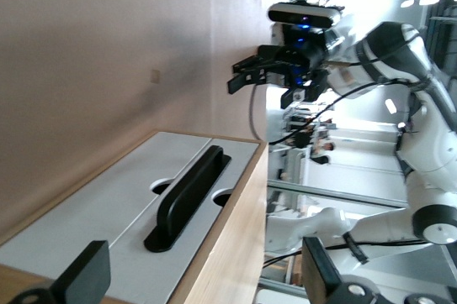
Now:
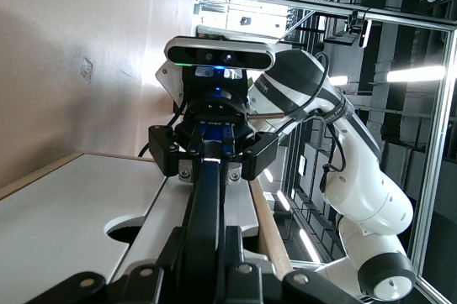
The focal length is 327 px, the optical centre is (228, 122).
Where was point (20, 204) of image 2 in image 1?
[116, 170]
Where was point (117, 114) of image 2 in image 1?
[187, 93]
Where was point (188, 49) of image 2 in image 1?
moved
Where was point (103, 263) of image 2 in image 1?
[143, 204]
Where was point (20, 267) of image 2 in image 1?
[110, 203]
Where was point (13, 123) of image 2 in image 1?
[109, 126]
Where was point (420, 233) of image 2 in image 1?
out of view
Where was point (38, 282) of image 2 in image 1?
[115, 210]
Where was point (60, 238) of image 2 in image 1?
[129, 190]
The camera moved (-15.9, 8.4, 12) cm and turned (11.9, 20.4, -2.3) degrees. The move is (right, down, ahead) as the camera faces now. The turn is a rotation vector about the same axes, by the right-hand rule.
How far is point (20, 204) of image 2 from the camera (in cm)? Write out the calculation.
In image 1: (116, 170)
Lens distortion: small
Without the rotation = (116, 170) rotated by (-11.9, -20.4, 2.3) degrees = (-58, 255)
Disparity in x = -58 - 20 = -78 px
Pixels from centre = -58 - 228 = -286 px
Depth = (focal length × move right - pixels from centre × move ahead) / disparity = (327 × (-15.9) - (-286) × 12) / (-78) = (-5199.3 - (-3432)) / (-78) = -1767.3 / (-78) = 22.7 cm
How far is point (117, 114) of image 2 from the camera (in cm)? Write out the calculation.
In image 1: (187, 93)
Lens distortion: small
Without the rotation = (187, 93) rotated by (-11.9, -20.4, 2.3) degrees = (57, 158)
Disparity in x = 57 - 117 = -60 px
Pixels from centre = 57 - 228 = -171 px
Depth = (focal length × move right - pixels from centre × move ahead) / disparity = (327 × (-15.9) - (-171) × 12) / (-60) = (-5199.3 - (-2052)) / (-60) = -3147.3 / (-60) = 52.5 cm
